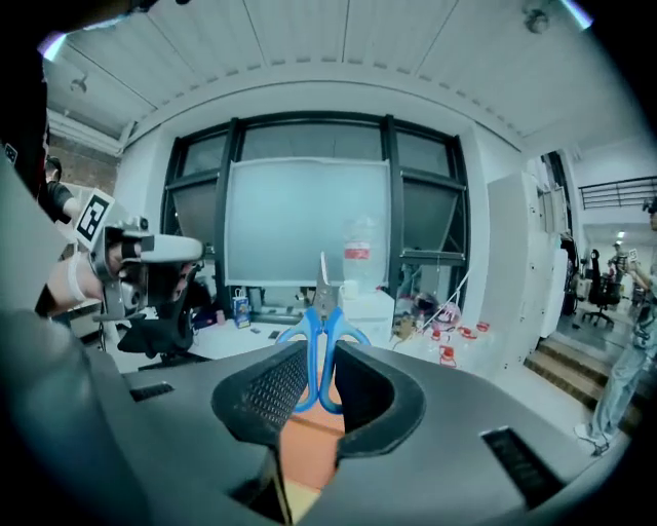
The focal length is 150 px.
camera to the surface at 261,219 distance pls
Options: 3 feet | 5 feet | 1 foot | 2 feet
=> 5 feet
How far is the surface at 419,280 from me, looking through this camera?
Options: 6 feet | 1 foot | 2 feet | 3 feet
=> 6 feet
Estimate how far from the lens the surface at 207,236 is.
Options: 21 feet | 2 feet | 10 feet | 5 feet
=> 5 feet
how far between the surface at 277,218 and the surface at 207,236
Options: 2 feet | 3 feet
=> 3 feet
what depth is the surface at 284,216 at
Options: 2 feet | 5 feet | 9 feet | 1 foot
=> 5 feet
